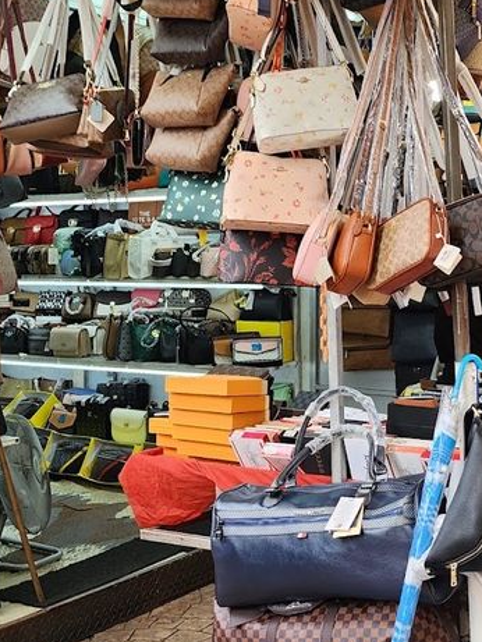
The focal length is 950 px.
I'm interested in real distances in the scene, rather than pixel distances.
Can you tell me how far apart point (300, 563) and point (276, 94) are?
115 cm

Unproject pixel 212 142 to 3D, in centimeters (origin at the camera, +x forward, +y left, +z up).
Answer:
(273, 8, 52)

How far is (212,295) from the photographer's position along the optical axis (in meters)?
6.65

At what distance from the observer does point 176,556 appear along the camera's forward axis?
4.88 meters

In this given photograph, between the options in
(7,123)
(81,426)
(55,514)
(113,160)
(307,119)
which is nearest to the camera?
(307,119)

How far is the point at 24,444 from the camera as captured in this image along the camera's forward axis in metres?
4.75

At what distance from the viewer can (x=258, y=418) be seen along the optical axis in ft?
10.7

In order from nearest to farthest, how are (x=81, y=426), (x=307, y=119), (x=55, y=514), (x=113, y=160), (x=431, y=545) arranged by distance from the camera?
(x=431, y=545), (x=307, y=119), (x=113, y=160), (x=55, y=514), (x=81, y=426)

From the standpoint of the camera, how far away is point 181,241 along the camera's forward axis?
6725 mm

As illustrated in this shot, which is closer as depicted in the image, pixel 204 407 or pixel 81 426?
pixel 204 407

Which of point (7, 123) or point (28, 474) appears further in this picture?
point (28, 474)

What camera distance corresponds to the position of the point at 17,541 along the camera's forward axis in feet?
16.7

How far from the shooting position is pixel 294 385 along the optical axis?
6001mm

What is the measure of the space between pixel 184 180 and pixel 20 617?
2159mm

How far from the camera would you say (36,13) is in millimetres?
4114

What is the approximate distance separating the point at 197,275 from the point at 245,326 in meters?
0.67

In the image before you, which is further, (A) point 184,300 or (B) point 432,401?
(A) point 184,300

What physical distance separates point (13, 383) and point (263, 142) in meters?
5.69

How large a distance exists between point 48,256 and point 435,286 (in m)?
5.41

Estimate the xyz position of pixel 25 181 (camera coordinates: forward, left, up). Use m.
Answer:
(6.82, 1.54, 1.00)

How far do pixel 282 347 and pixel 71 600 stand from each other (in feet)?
7.26

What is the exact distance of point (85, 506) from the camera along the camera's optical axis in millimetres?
6013

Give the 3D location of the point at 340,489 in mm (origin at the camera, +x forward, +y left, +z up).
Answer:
(2344, -245, -410)
